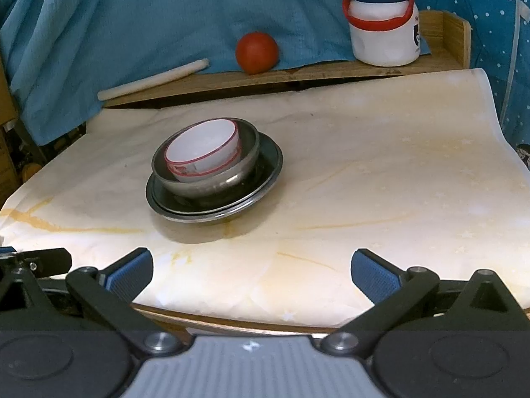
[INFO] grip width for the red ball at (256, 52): 7 cm
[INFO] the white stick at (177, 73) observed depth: 53 cm
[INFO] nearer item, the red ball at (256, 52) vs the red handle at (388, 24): The red handle
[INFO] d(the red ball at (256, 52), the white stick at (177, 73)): 16 cm
